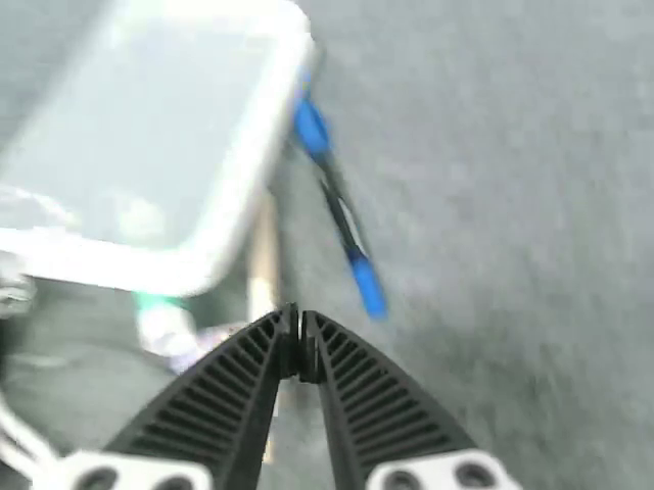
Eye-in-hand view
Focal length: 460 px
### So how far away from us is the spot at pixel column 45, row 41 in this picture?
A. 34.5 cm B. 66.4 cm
A

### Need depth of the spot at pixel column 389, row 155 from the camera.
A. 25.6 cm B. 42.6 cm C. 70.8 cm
A

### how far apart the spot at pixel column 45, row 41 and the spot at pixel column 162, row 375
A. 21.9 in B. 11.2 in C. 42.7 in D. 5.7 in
B

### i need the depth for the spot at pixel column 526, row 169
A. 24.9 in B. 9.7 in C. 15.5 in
B

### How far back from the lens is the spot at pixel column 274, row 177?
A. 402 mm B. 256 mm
B

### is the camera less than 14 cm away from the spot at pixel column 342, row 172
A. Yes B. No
B

